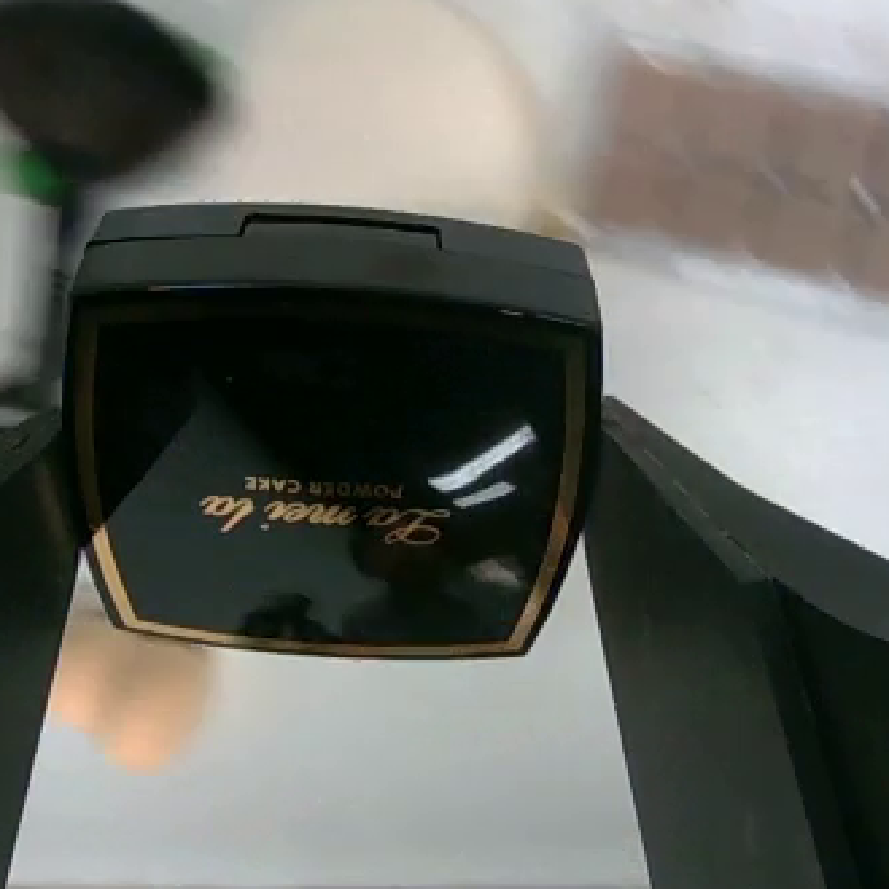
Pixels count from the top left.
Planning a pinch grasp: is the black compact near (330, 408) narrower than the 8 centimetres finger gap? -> Yes.
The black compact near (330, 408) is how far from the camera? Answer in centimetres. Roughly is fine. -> Roughly 12 centimetres.
